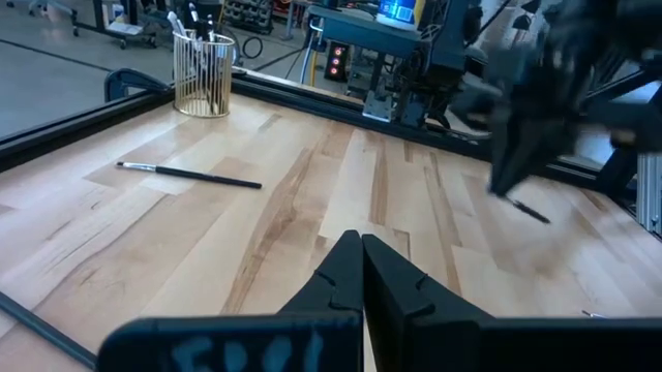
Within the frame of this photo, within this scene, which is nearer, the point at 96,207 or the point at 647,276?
the point at 96,207

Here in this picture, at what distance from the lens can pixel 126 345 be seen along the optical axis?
3.6 cm

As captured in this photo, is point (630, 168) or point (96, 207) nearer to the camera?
point (96, 207)

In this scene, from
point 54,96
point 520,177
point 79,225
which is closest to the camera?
point 79,225

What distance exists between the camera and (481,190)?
0.471 metres

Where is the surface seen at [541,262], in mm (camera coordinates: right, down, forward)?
(219, 78, 350)

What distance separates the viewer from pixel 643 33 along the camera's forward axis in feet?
0.919

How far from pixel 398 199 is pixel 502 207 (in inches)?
6.09

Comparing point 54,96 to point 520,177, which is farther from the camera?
point 54,96

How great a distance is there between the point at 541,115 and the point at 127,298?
0.366 meters

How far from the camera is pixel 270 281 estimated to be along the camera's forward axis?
24.8cm

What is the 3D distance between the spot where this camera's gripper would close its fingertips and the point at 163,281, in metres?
0.177

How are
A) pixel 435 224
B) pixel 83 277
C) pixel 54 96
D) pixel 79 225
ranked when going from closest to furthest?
pixel 83 277
pixel 79 225
pixel 435 224
pixel 54 96

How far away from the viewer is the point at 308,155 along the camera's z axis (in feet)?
1.457

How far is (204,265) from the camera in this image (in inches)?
9.69

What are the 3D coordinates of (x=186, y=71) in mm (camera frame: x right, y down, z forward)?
(-200, -159, 451)

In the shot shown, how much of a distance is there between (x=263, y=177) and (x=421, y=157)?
0.268m

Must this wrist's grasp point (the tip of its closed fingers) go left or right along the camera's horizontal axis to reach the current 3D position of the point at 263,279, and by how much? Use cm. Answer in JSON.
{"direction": "left", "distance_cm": 6.2}

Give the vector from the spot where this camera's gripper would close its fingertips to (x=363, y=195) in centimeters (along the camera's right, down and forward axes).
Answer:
(2.4, -1.2, 27.6)

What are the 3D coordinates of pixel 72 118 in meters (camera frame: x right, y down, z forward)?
(-0.277, -0.076, 0.352)

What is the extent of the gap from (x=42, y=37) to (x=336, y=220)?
13.989ft

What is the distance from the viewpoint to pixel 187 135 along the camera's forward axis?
1.356ft

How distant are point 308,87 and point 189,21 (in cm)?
26.6

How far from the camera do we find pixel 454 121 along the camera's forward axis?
647 mm

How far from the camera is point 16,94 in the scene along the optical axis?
83.40 inches

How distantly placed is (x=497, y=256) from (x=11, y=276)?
390 millimetres

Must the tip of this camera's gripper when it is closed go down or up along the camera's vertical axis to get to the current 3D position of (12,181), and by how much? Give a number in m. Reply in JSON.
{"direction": "up", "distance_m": 0.026}
